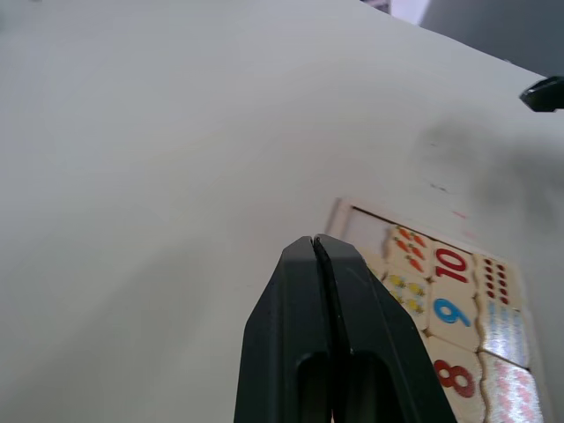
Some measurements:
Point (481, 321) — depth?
approximately 7.5 in
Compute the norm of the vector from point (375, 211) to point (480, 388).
approximately 4.6 in
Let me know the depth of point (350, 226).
approximately 8.8 in
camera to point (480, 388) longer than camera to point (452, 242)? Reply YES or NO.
NO
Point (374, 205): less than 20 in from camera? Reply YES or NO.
YES
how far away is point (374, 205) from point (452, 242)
approximately 2.3 in
